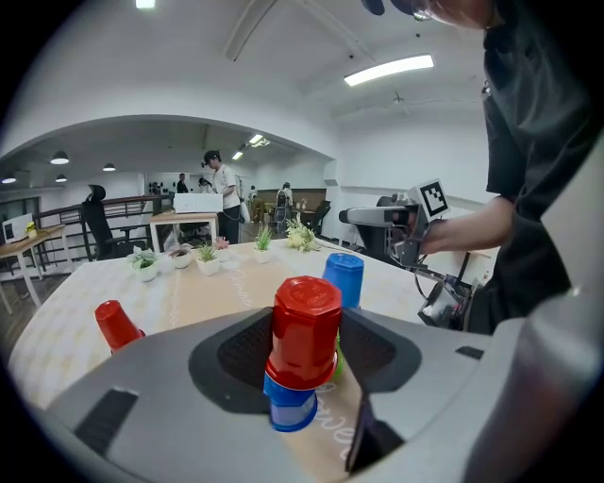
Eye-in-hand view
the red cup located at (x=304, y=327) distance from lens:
0.08 meters.
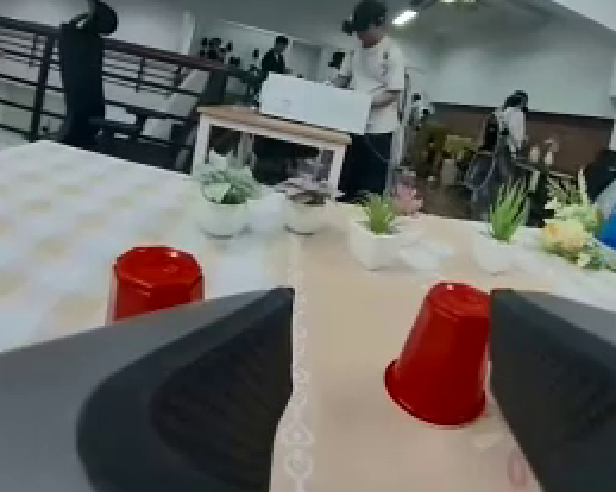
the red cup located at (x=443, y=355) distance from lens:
0.22 meters.
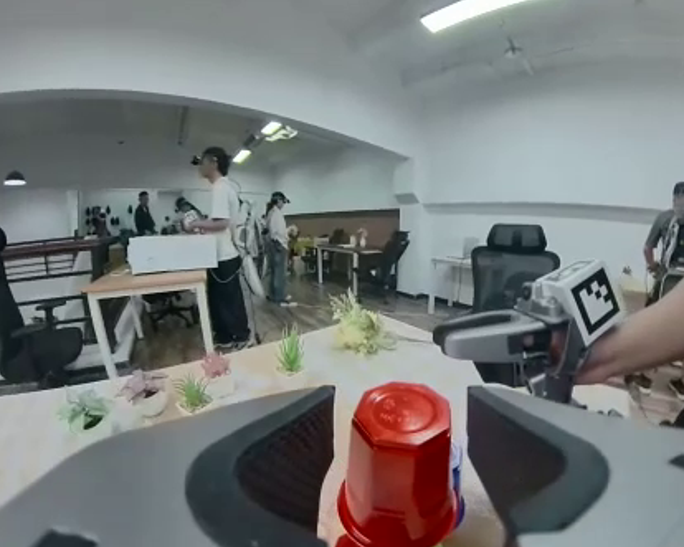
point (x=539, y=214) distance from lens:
2.21 meters.
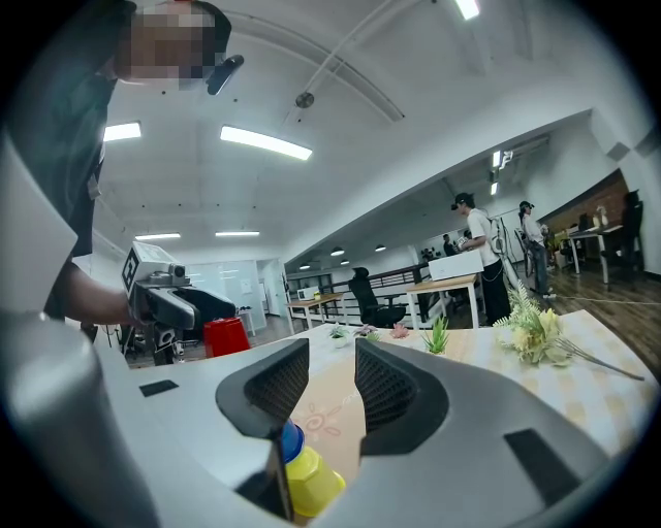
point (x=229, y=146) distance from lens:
2.18 meters.
